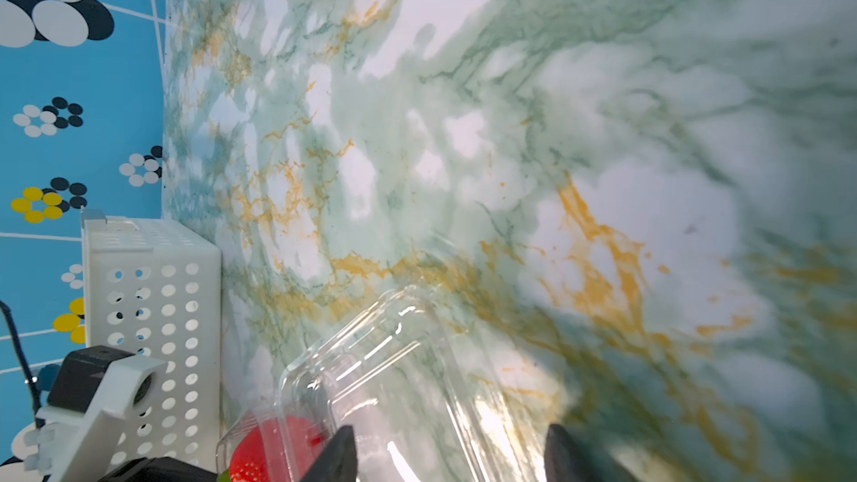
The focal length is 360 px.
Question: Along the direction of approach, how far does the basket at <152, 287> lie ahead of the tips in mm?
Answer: 163 millimeters.

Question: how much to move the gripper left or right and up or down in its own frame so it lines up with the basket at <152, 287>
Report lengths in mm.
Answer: Left by 217 millimeters, then down by 63 millimeters.

